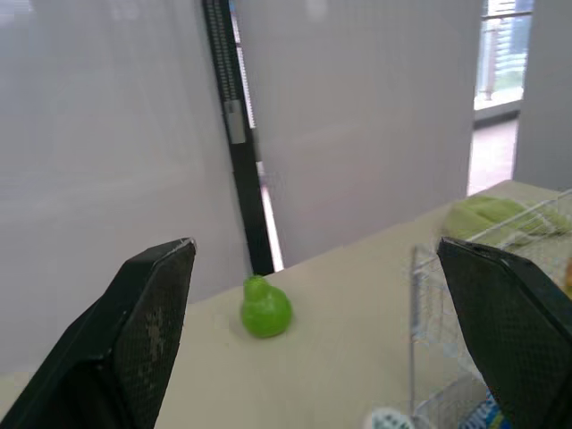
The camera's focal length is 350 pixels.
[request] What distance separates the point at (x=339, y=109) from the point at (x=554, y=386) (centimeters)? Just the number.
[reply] 77.2
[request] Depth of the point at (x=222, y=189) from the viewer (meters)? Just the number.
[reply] 0.710
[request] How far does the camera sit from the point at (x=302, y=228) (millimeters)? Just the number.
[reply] 835
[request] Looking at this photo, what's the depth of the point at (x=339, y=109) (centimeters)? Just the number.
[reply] 78.4
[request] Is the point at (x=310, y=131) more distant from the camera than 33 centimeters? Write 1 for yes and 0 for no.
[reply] 1
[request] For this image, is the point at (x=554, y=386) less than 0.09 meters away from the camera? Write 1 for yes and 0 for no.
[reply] 1
